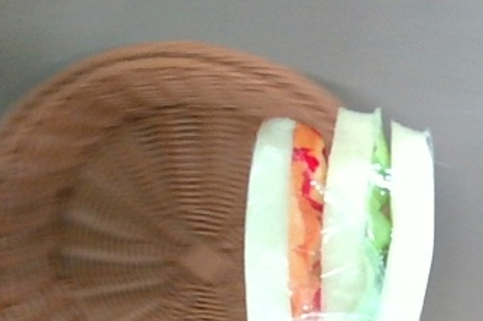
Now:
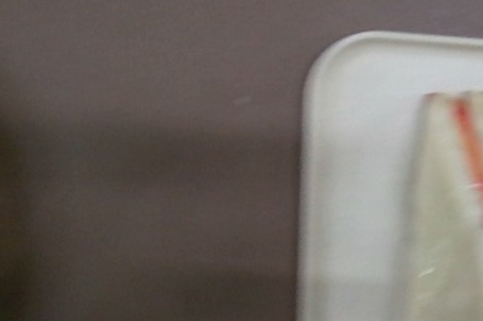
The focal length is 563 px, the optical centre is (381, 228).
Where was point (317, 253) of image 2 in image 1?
out of view
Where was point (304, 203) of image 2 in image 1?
out of view
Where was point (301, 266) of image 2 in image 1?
out of view
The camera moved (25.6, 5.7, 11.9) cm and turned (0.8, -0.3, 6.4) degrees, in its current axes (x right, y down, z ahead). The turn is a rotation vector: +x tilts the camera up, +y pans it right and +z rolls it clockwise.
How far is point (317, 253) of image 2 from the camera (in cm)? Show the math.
In image 1: out of view, so can't triangulate
Depth by eye ~ 31.5 cm
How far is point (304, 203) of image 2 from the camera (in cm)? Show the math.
In image 1: out of view, so can't triangulate
Depth by eye ~ 31.0 cm
